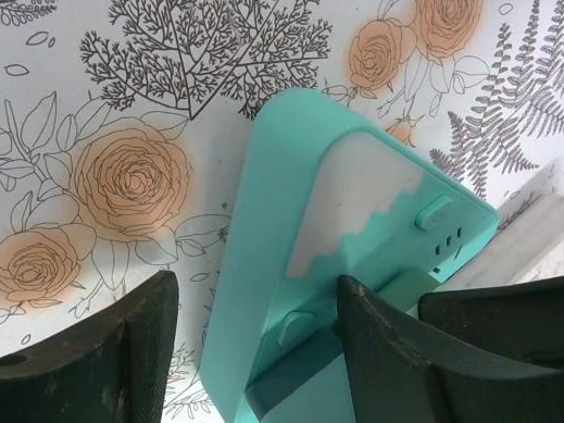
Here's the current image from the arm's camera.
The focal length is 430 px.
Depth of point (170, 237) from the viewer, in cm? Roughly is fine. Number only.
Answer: 15
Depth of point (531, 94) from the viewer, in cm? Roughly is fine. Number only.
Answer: 24
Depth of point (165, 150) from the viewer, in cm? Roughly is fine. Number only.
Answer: 14
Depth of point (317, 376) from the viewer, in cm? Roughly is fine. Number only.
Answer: 15
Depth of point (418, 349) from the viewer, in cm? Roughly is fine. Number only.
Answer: 8
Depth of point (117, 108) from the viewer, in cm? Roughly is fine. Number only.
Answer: 13
